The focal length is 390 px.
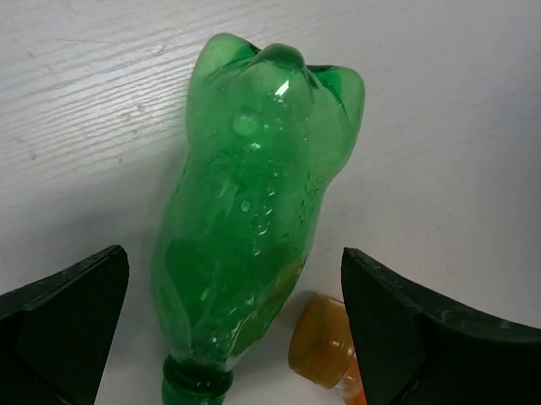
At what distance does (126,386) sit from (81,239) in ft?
0.251

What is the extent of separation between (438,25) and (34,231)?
0.214 m

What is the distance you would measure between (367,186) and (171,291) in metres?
0.113

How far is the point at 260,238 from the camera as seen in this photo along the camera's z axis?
0.127m

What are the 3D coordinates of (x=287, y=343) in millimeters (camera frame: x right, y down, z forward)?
(9, 74, 201)

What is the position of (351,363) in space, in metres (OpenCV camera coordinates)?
(0.035, 0.071, 0.169)

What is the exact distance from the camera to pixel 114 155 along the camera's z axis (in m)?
0.163

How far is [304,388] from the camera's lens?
0.208 m

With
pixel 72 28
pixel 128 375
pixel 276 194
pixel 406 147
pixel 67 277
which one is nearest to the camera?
pixel 67 277

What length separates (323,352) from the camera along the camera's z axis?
0.171 metres

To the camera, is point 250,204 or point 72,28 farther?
point 72,28

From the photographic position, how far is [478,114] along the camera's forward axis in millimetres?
212

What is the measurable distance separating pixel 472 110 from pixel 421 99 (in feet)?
0.105

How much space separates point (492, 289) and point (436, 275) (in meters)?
0.042

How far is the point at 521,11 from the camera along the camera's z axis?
210 mm

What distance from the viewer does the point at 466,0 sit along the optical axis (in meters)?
0.200

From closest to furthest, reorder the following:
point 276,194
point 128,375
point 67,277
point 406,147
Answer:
point 67,277
point 276,194
point 128,375
point 406,147

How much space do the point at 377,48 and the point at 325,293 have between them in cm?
12.5

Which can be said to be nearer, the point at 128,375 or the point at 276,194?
the point at 276,194

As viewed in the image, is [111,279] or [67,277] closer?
[67,277]

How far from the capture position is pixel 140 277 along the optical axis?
0.174 meters

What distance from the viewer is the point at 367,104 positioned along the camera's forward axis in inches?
7.60

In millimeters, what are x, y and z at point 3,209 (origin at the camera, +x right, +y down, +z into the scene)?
(-112, 3, 153)
